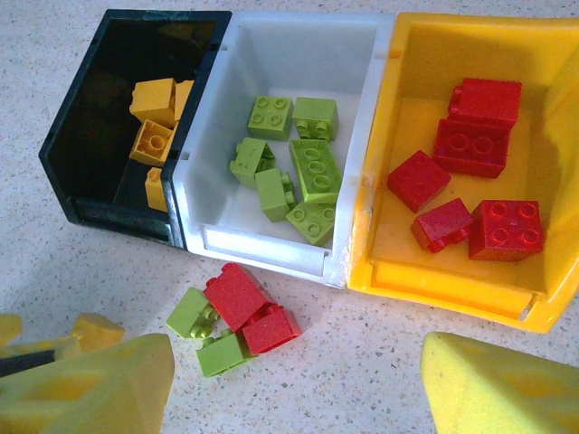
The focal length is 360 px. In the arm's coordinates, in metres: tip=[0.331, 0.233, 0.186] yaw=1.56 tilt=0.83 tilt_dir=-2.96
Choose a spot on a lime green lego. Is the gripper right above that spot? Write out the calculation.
Lime green lego: at (312, 157)
Spot straight below the gripper: (346, 350)
Gap right in the image ≈ -0.016 m
Gap up in the image ≈ 0.141 m
Image right, in the arm's axes = (cos(yaw), sin(yaw)) = (cos(1.56), sin(1.56)) = (0.011, 1.000)
Image up, in the arm's axes = (-sin(yaw), cos(yaw)) = (-1.000, 0.011)
Move = gap right * image right + gap up * image up = -0.016 * (0.011, 1.000) + 0.141 * (-1.000, 0.011) = (-0.141, -0.014) m
Goal = tip + move = (0.331, 0.233) + (-0.141, -0.014) = (0.190, 0.219) m
Distance to move = sqrt((-0.141)^2 + (-0.014)^2) = 0.142 m
Lined up (within 0.02 m)? 0.142 >= 0.02, so no
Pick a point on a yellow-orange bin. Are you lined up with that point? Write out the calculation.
Yellow-orange bin: at (437, 50)
Spot straight below the gripper: (346, 350)
Gap right in the image ≈ 0.078 m
Gap up in the image ≈ 0.191 m
Image right, in the arm's axes = (cos(yaw), sin(yaw)) = (cos(1.56), sin(1.56)) = (0.011, 1.000)
Image up, in the arm's axes = (-sin(yaw), cos(yaw)) = (-1.000, 0.011)
Move = gap right * image right + gap up * image up = 0.078 * (0.011, 1.000) + 0.191 * (-1.000, 0.011) = (-0.190, 0.080) m
Goal = tip + move = (0.331, 0.233) + (-0.190, 0.080) = (0.141, 0.313) m
Distance to move = sqrt((-0.190)^2 + 0.080^2) = 0.206 m
Lined up (within 0.02 m)? 0.206 >= 0.02, so no
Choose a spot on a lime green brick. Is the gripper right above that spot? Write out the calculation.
Lime green brick: at (254, 158)
Spot straight below the gripper: (346, 350)
Gap right in the image ≈ -0.060 m
Gap up in the image ≈ 0.140 m
Image right, in the arm's axes = (cos(yaw), sin(yaw)) = (cos(1.56), sin(1.56)) = (0.011, 1.000)
Image up, in the arm's axes = (-sin(yaw), cos(yaw)) = (-1.000, 0.011)
Move = gap right * image right + gap up * image up = -0.060 * (0.011, 1.000) + 0.140 * (-1.000, 0.011) = (-0.141, -0.058) m
Goal = tip + move = (0.331, 0.233) + (-0.141, -0.058) = (0.190, 0.175) m
Distance to move = sqrt((-0.141)^2 + (-0.058)^2) = 0.152 m
Lined up (within 0.02 m)? 0.152 >= 0.02, so no
